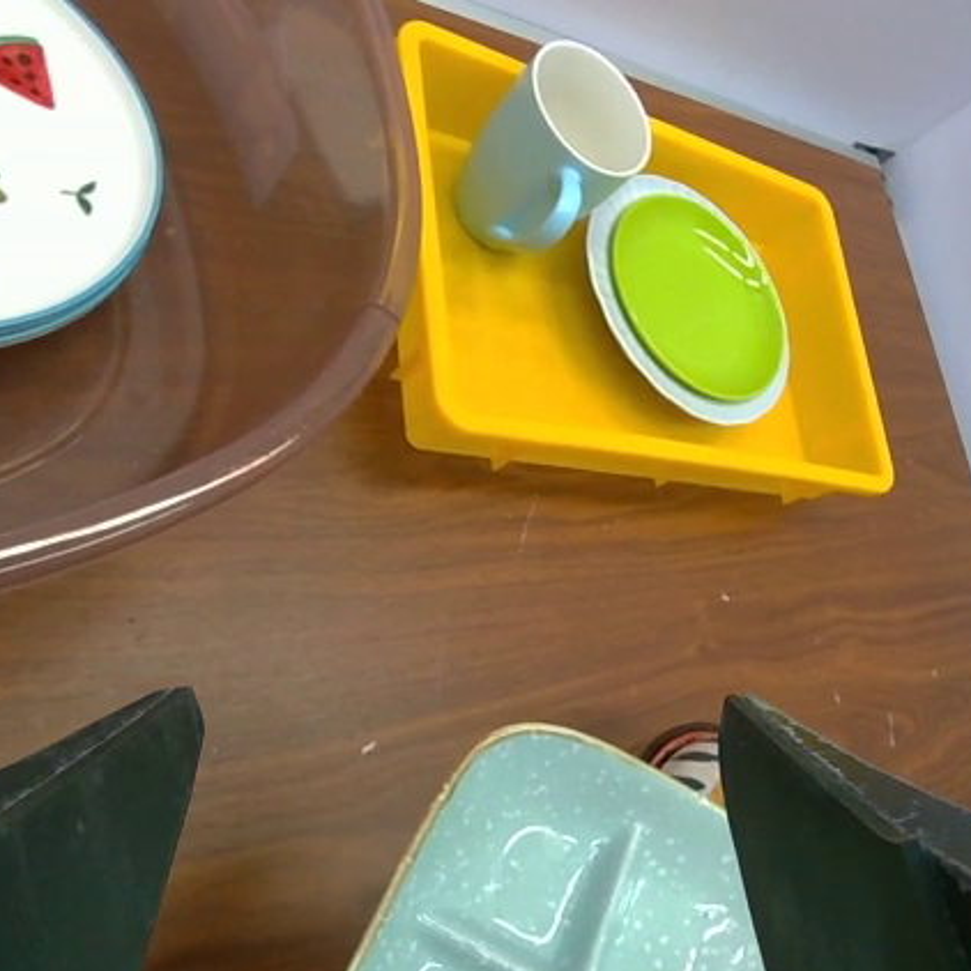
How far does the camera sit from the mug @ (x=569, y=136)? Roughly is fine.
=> 0.50 metres
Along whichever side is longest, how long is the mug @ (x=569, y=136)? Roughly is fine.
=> 0.12 metres
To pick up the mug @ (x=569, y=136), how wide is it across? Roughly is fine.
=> 0.08 metres
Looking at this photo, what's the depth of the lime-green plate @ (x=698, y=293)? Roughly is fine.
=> 0.61 metres
